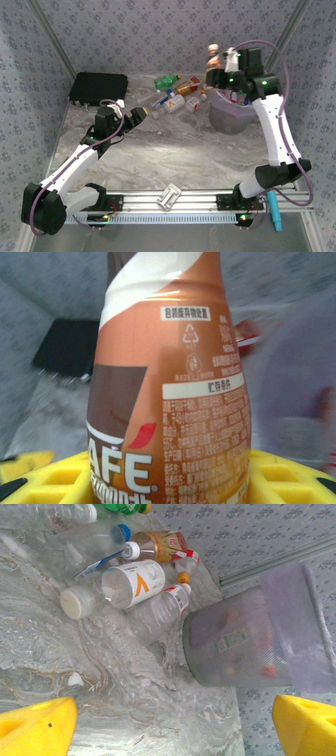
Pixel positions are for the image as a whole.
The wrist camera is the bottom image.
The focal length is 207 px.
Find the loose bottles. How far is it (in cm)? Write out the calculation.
Location: (131, 583)
Opposite edges: (107, 570), (117, 608)
Apparent size = sqrt((117 - 107)**2 + (608 - 570)**2) = 39 px
Real size ~ 5.7 cm
Depth = focal length * real size / apparent size = 207 * 5.7 / 39 = 30.3 cm
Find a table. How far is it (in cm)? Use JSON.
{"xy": [120, 678], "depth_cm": 32.8}
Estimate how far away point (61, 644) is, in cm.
26.4
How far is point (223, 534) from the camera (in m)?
0.647
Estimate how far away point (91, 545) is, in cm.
28.0
